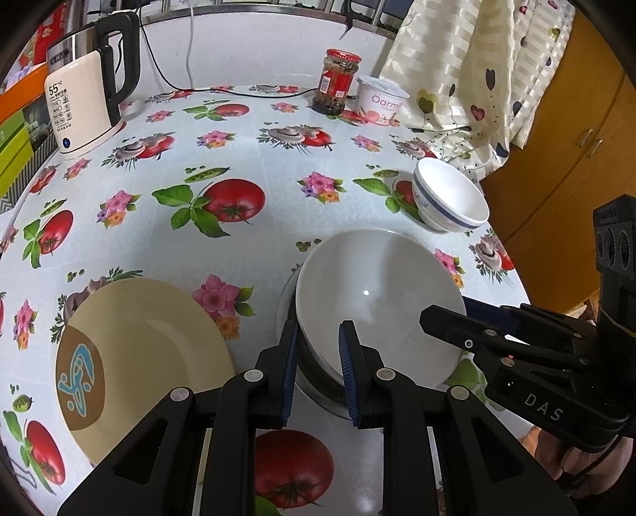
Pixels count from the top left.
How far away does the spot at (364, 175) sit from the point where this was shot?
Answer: 0.317 meters or so.
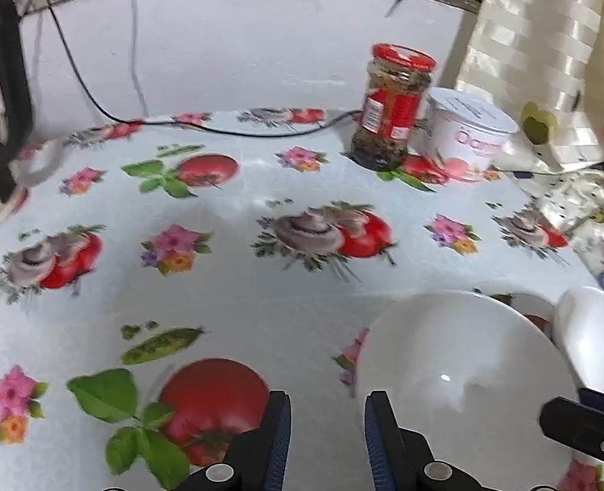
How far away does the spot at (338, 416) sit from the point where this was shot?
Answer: 0.188 meters or so.
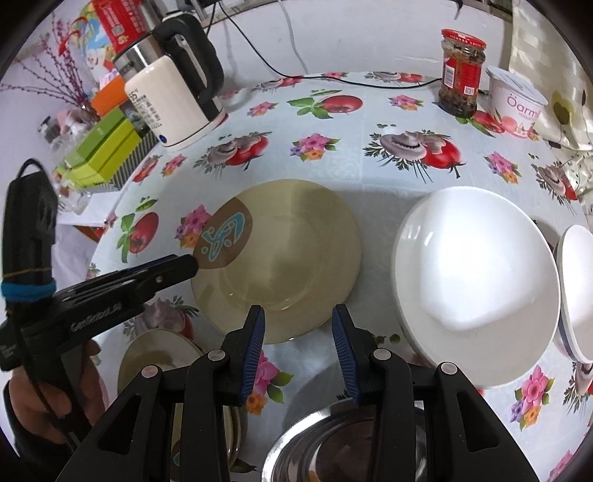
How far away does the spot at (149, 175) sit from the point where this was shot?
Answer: 0.347 meters or so.
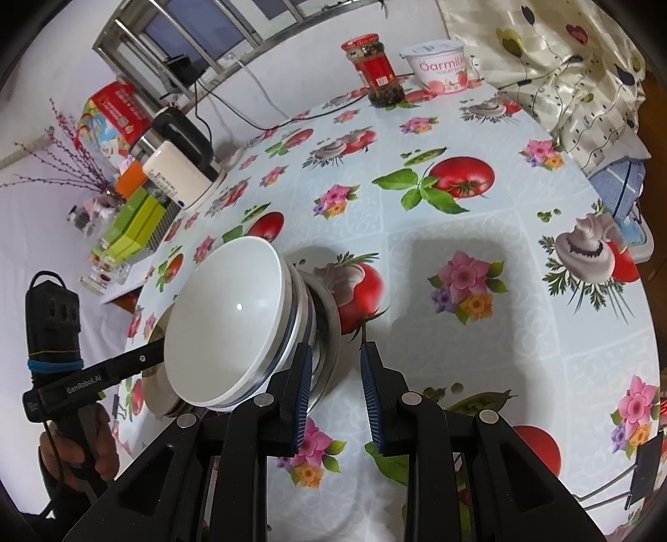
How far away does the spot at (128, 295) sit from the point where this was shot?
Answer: 0.925 meters or so.
